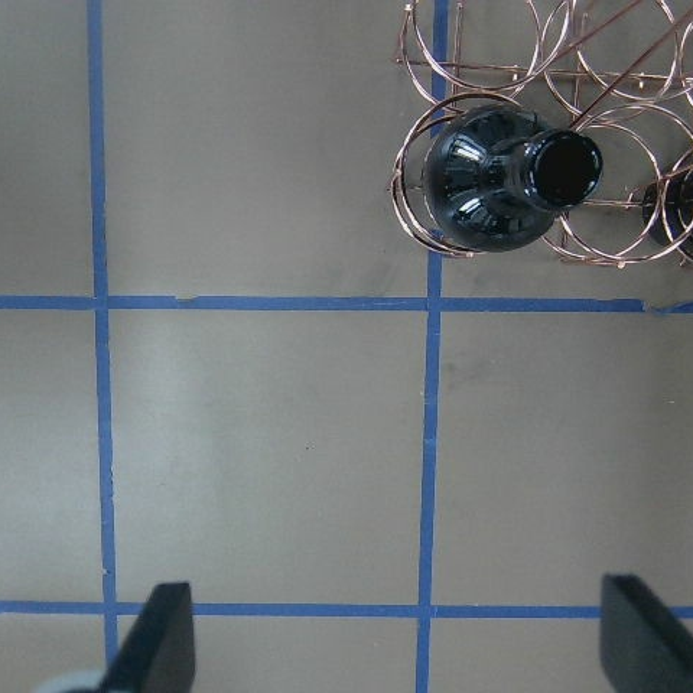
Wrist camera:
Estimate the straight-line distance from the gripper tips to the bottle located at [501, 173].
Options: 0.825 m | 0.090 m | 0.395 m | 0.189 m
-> 0.189 m
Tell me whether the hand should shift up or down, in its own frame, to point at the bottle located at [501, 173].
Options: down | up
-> up
